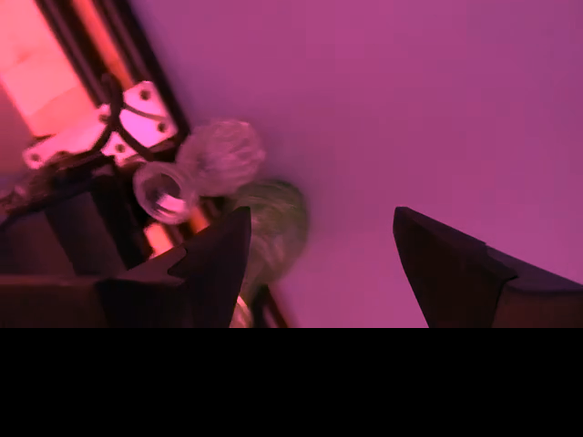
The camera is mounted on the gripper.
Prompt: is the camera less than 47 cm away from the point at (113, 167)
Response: yes

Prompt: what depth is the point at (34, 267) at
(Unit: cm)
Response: 13.0 cm

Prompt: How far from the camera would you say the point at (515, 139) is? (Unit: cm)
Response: 21.0 cm

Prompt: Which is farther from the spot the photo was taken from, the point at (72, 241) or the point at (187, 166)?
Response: the point at (187, 166)

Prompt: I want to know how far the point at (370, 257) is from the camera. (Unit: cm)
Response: 27.5 cm

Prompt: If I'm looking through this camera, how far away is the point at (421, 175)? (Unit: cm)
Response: 23.7 cm

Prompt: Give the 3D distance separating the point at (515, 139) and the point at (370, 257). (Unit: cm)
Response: 15.1 cm

